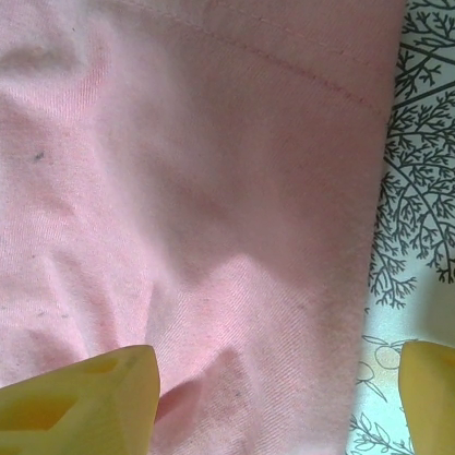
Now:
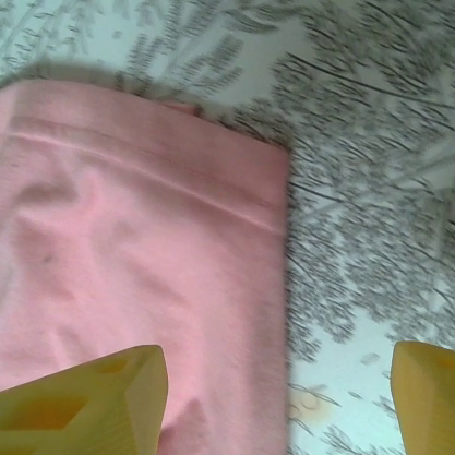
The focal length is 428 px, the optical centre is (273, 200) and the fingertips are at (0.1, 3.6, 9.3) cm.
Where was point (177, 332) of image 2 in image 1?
[212, 259]
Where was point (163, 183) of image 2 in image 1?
[208, 37]
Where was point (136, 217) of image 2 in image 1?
[164, 92]
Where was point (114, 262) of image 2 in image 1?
[129, 161]
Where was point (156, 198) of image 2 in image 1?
[196, 60]
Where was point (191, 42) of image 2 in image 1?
out of view
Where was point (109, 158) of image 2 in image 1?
[127, 3]
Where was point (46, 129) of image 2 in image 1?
out of view
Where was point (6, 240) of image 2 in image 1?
out of view
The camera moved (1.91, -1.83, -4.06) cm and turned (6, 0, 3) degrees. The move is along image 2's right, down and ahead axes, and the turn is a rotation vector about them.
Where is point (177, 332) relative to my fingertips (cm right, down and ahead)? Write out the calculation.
Match in image 1: (212, 259)
Lens distortion: small
Corrected for the turn = (212, 259) rotated by (-6, 0, -3) degrees = (215, 309)
Parallax in x = 215 - 177 = 38 px
Pixels from centre = 215 - 273 = -58 px
Depth = (focal length * move right - pixels from centre * move ahead) / parallax = (428 * 1.91 - (-58) * (-4.06)) / 38 = (817.48 - 235.48) / 38 = 582 / 38 = 15.3 cm
Right of the camera = (x - centre x) * depth / focal length = (177 - 273) * 15.3 / 428 = -3.4 cm
Down from the camera = (y - centre y) * depth / focal length = (332 - 200) * 15.3 / 428 = 4.7 cm
From the fingertips = (right, down, depth) - fingertips = (-3.4, 4.7, 15.3) - (0.1, 3.6, 9.3) = (-3.5, 1.1, 6.0) cm
Between the fingers? no
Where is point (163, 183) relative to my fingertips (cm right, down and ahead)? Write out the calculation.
Match in image 1: (208, 37)
Lens distortion: small
Corrected for the turn = (208, 37) rotated by (-6, 0, -3) degrees = (203, 90)
Parallax in y = 90 - 183 = -93 px
Pixels from centre = 90 - 200 = -110 px
Depth = (focal length * move down - pixels from centre * move ahead) / parallax = (428 * (-1.83) - (-110) * (-4.06)) / (-93) = (-783.24 - 446.6) / (-93) = -1229.84 / (-93) = 13.2 cm
Right of the camera = (x - centre x) * depth / focal length = (163 - 273) * 13.2 / 428 = -3.4 cm
Down from the camera = (y - centre y) * depth / focal length = (183 - 200) * 13.2 / 428 = -0.5 cm
From the fingertips = (right, down, depth) - fingertips = (-3.4, -0.5, 13.2) - (0.1, 3.6, 9.3) = (-3.5, -4.1, 3.9) cm
Between the fingers? no
